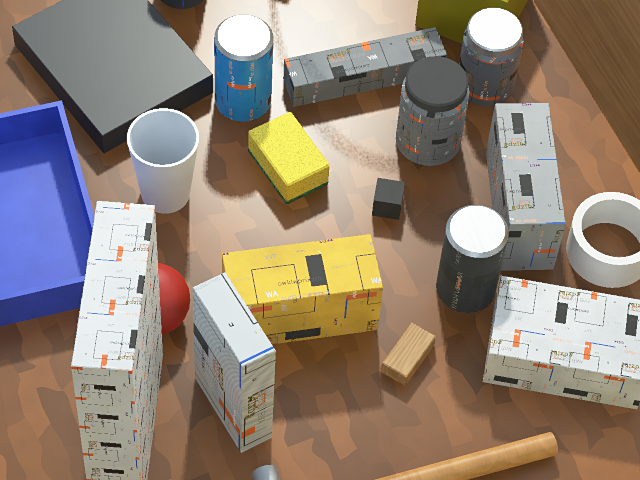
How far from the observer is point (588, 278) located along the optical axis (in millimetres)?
2169

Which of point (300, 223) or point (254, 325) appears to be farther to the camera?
point (300, 223)

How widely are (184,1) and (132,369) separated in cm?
70.4

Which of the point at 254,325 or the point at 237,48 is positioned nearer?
the point at 254,325

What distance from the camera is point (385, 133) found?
2271 mm

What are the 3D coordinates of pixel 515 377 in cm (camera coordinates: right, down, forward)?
(20.7, 14.5, 207.9)

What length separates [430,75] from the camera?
2.171 meters

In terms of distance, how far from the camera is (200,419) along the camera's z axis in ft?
6.766

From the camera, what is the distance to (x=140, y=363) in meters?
1.836

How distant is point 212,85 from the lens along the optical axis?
89.70 inches

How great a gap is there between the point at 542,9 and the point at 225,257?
887 millimetres

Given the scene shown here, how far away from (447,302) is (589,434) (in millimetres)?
210

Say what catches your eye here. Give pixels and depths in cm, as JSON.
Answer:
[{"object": "box", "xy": [233, 362], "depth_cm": 191.1}]

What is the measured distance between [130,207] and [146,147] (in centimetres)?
33.4

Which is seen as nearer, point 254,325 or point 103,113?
point 254,325

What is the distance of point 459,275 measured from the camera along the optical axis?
208.2 cm

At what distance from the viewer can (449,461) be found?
202.2 cm

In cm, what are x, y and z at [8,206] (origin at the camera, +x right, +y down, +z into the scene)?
(-34.7, -3.7, 219.2)
